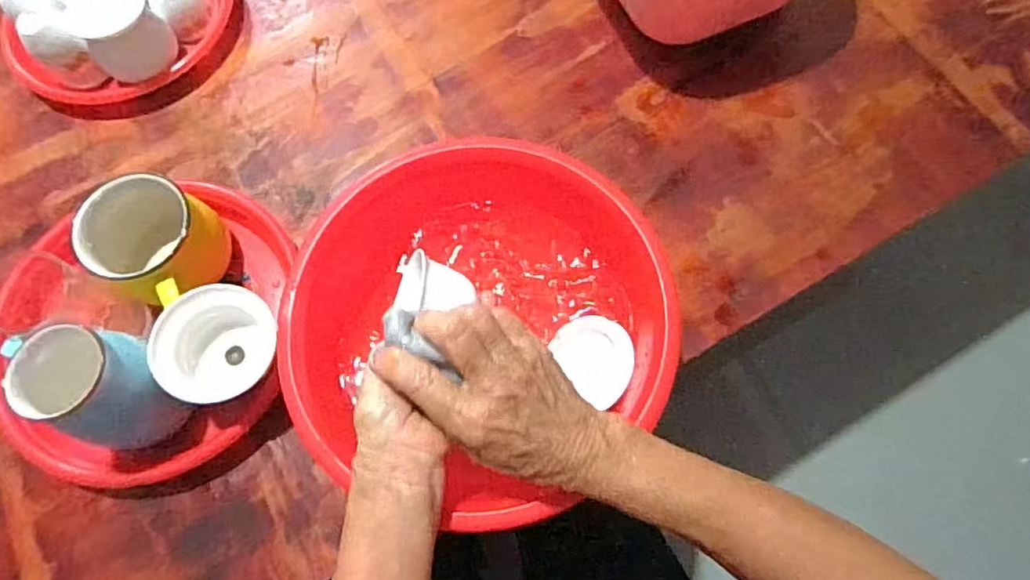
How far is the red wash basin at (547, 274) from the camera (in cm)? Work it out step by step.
Edges: (277, 336), (681, 334)
True size ≈ 30.7 cm
Size in pixels = √((681 - 277)² + (336 - 334)²) = 404 px
Focal length ≈ 600 px
Distance from the camera = focal length · true size / size in pixels = 600 · 30.7 / 404 = 45.6 cm
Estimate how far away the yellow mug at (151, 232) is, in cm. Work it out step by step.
Edges: (70, 239), (232, 240)
True size ≈ 13.4 cm
Size in pixels = √((232 - 70)² + (240 - 239)²) = 162 px
Distance from the camera = focal length · true size / size in pixels = 600 · 13.4 / 162 = 49.6 cm
